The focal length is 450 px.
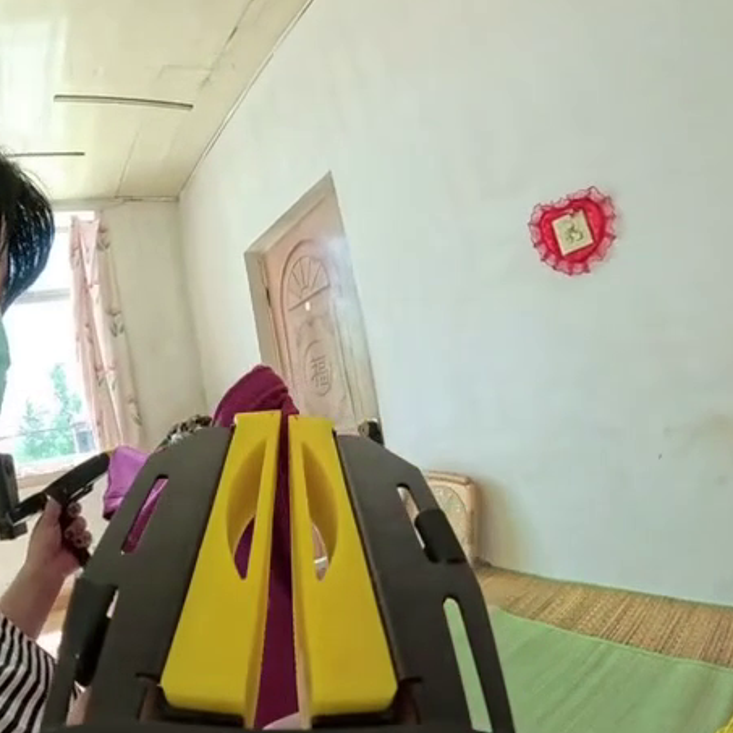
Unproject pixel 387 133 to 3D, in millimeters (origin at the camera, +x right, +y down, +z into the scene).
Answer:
(112, -938, 1731)

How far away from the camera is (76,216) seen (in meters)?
3.047

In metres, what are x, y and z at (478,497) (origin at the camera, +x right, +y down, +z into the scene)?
(0.394, 0.436, 1.504)

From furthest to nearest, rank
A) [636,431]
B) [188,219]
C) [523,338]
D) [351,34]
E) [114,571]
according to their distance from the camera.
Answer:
[188,219] > [351,34] > [523,338] > [636,431] > [114,571]

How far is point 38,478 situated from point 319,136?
113.31 inches

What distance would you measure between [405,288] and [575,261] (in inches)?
27.15

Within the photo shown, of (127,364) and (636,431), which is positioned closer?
(636,431)

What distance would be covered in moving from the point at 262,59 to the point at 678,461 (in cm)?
275.5

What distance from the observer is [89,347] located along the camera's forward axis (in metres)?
2.919

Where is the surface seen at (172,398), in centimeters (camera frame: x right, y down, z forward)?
(-150.0, 23.0, 327.7)

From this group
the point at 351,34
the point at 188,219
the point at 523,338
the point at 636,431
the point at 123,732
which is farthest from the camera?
the point at 188,219

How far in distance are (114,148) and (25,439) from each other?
221.1 cm

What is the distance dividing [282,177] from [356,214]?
70.2 cm

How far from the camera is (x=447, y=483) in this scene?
1.567 meters

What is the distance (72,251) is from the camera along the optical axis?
116.91 inches

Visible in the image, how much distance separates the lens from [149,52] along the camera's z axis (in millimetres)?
1948

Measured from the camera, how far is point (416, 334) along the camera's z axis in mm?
1735

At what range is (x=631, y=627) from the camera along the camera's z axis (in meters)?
0.936

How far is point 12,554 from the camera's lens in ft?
7.711

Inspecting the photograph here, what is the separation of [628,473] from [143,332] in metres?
3.289

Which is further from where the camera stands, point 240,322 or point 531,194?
point 240,322

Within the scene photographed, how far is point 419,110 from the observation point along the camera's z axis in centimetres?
158.5

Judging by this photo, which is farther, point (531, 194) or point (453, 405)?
point (453, 405)
